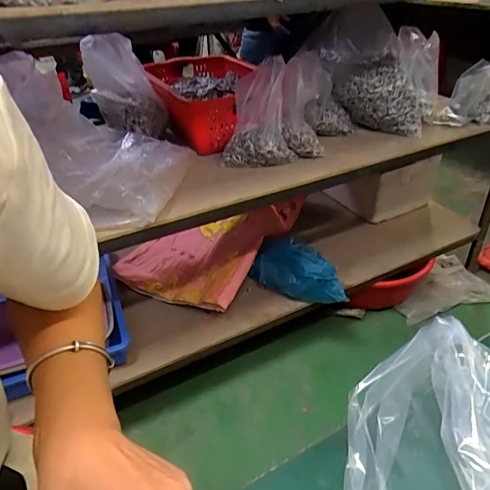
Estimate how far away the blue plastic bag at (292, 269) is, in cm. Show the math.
Edge pixels: (255, 257), (348, 298)
Physical span: about 28.2 cm
Span in the image = sqrt((348 - 255)^2 + (298 - 257)^2) = 102 px
Focal length: about 410 px
Distance from the camera = focal length * physical span / span in the image = 410 * 28.2 / 102 = 113.4 cm
